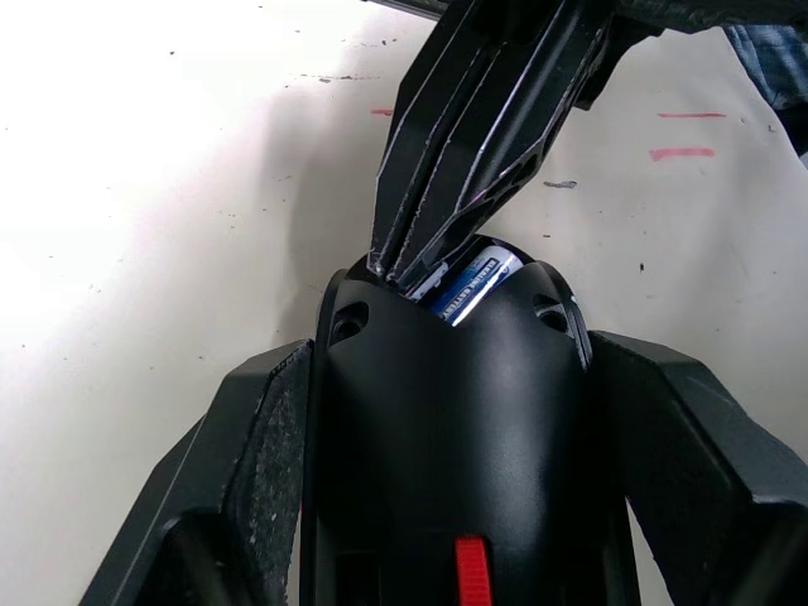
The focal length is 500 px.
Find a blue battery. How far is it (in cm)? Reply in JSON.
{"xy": [495, 264], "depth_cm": 9.7}
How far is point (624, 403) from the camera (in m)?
0.08
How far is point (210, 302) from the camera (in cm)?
12.9
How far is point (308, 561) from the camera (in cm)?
7.5
